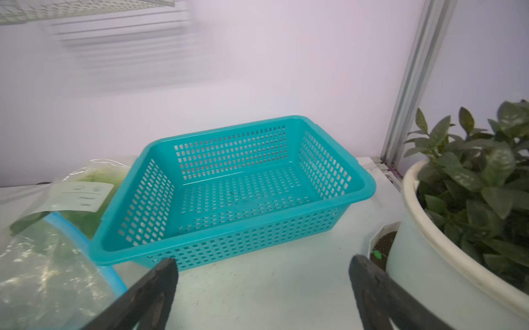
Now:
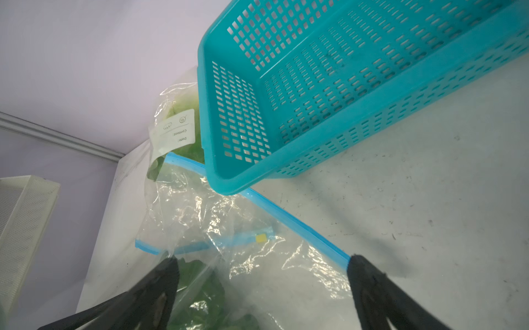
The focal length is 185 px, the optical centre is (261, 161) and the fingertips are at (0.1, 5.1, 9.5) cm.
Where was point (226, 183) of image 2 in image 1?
[103, 254]
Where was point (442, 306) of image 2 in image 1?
out of view
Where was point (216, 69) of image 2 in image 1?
[151, 165]
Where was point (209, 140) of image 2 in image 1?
[112, 215]
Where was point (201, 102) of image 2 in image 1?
[123, 183]
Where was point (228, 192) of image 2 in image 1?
[100, 261]
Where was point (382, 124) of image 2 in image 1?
[244, 248]
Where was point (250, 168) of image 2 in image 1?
[129, 248]
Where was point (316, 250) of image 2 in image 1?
out of view
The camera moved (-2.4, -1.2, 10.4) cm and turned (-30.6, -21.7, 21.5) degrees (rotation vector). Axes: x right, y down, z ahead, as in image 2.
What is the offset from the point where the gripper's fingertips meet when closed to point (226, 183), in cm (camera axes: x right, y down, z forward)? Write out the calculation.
Match in image 1: (103, 254)
Lens distortion: small, but non-square pixels can throw off triangulation
Depth by eye: about 16.1 cm
Right of the camera = (x - centre x) * depth / focal length = (226 - 261) * 16.1 / 185 = -3.0 cm
Down from the camera = (y - centre y) * depth / focal length = (183 - 161) * 16.1 / 185 = 1.9 cm
From the fingertips = (right, down, depth) - fingertips = (-3.0, 1.9, 16.1) - (0.1, 5.1, 9.5) = (-3.1, -3.2, 6.6) cm
Between the fingers? no
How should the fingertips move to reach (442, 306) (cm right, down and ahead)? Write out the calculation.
Match in image 1: out of view, so can't triangulate
Depth by eye: about 13.6 cm
Right of the camera: about 13.4 cm
Down from the camera: about 10.0 cm
From the fingertips = (right, down, depth) - fingertips = (13.4, 10.0, 13.6) - (0.1, 5.1, 9.5) = (13.3, 4.9, 4.1) cm
Between the fingers? no
